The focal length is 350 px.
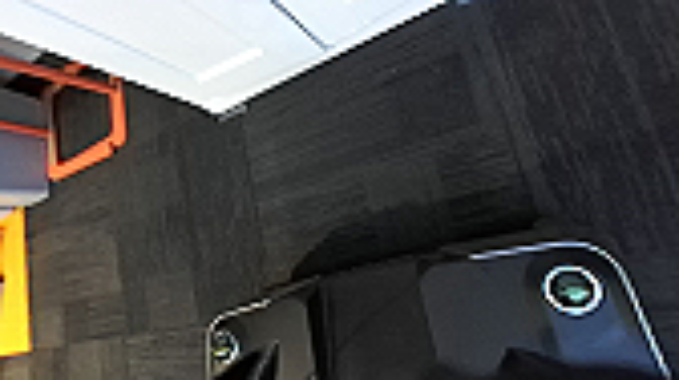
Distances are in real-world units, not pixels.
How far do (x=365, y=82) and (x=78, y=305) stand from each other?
1282 millimetres

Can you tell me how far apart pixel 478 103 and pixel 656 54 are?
286 millimetres

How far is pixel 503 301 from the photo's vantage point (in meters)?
0.44

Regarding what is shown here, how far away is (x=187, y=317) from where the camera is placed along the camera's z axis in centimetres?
103.3

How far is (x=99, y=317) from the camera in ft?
3.99

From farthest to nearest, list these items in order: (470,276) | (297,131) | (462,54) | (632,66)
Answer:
(297,131) → (462,54) → (632,66) → (470,276)

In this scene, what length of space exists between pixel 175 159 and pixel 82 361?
32.10 inches

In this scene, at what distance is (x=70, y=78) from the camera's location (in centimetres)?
112.0

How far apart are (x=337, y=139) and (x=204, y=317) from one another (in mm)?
634

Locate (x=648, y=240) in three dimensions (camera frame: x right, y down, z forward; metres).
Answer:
(0.533, 0.079, 0.584)

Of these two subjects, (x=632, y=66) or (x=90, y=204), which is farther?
(x=90, y=204)

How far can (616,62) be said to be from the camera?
2.036 ft

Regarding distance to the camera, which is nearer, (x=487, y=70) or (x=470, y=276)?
(x=470, y=276)

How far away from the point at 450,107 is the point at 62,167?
4.733ft

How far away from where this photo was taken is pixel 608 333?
38.5 cm

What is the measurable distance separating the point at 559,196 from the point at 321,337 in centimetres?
50.0

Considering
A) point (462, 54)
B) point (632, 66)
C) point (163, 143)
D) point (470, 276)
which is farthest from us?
point (163, 143)

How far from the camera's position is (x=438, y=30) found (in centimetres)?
76.6

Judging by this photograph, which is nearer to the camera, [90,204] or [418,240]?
[418,240]

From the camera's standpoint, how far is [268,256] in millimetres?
924

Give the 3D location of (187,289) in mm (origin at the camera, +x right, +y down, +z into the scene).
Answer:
(-420, 284, 1041)

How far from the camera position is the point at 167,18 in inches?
25.74

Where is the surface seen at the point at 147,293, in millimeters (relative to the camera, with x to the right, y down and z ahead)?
(-579, 318, 1118)
